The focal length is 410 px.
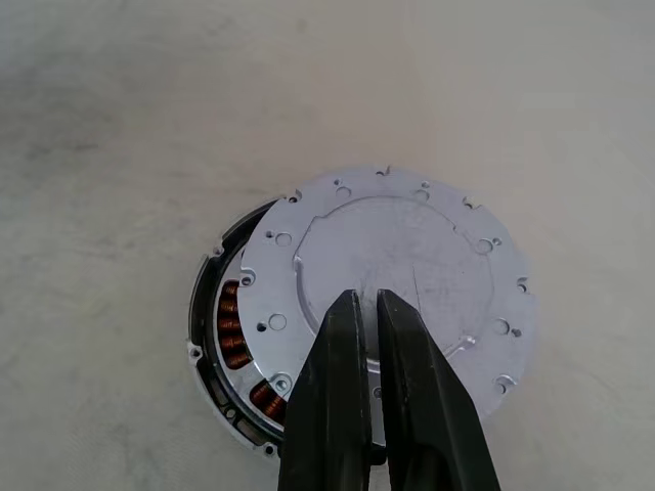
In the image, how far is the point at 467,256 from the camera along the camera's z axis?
112mm

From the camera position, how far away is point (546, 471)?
12.4 cm

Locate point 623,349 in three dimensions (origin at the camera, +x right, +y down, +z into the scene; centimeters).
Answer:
(11.5, 4.1, 15.3)

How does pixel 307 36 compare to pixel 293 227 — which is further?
pixel 307 36

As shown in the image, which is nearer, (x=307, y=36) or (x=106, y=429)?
(x=106, y=429)

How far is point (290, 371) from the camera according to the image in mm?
94

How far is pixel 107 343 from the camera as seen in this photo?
0.133m

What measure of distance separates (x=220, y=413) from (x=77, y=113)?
16.3 cm

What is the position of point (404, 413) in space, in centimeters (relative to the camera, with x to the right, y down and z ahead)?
(1.3, 2.7, 6.3)

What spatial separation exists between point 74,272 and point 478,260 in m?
0.137

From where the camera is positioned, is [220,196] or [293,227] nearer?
[293,227]

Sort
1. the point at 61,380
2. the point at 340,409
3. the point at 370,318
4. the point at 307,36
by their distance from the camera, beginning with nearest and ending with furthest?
the point at 340,409
the point at 370,318
the point at 61,380
the point at 307,36

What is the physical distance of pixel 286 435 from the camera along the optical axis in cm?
6.1

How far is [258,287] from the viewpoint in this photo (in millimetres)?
105

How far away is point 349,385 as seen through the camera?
66 millimetres

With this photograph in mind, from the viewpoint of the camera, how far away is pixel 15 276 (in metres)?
0.141

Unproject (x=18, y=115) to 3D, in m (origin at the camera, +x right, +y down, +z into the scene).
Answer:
(-0.139, -0.059, 0.183)

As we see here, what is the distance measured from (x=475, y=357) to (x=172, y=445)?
0.091 metres

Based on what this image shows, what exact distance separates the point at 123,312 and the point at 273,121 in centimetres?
11.4

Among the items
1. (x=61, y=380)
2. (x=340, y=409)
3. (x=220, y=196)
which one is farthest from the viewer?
(x=220, y=196)

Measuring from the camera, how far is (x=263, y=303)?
0.337 feet

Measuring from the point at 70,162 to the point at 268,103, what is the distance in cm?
9.6

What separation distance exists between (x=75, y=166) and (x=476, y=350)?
0.563ft
